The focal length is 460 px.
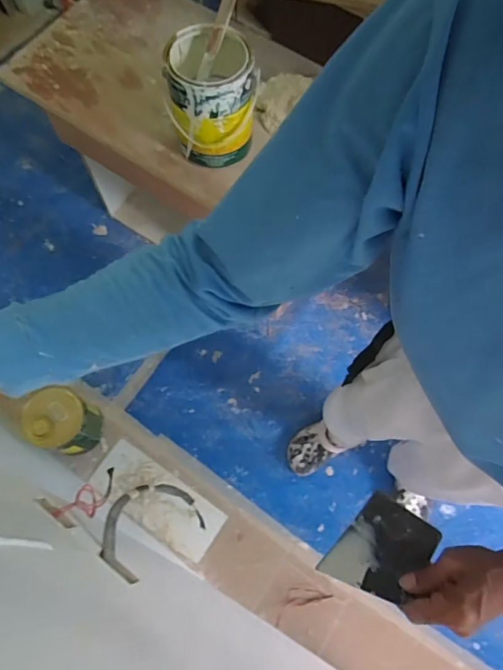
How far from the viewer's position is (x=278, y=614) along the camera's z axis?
51.07 inches

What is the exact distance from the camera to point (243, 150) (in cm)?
100.7

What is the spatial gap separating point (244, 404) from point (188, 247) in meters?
1.158

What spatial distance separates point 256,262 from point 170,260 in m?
0.083

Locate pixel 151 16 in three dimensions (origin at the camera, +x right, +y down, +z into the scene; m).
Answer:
(-0.260, -0.830, 1.206)

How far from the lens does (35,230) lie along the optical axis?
1.756m

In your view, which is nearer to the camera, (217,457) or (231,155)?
(231,155)

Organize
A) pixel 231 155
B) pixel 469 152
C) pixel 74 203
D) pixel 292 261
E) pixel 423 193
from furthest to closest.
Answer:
pixel 74 203 → pixel 231 155 → pixel 292 261 → pixel 423 193 → pixel 469 152

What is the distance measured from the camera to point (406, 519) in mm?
580

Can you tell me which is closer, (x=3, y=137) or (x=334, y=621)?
(x=334, y=621)

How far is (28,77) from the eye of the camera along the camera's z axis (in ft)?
3.632

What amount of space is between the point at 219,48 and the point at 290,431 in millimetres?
1062

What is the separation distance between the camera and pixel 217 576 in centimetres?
132.1

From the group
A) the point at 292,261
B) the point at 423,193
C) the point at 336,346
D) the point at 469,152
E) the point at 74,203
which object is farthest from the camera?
the point at 74,203

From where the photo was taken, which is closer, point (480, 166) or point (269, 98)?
point (480, 166)

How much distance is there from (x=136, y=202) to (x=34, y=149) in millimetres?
558

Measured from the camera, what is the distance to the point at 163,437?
1472 mm

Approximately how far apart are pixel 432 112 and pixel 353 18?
1.036 m

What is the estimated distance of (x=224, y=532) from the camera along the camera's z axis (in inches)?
53.90

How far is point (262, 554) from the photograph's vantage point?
1348 mm

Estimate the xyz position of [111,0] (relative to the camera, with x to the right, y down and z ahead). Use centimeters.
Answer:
(-36.8, -88.1, 121.7)

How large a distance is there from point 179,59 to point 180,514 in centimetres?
118.1

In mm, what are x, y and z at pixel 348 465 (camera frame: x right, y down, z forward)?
(300, 400, 1423)
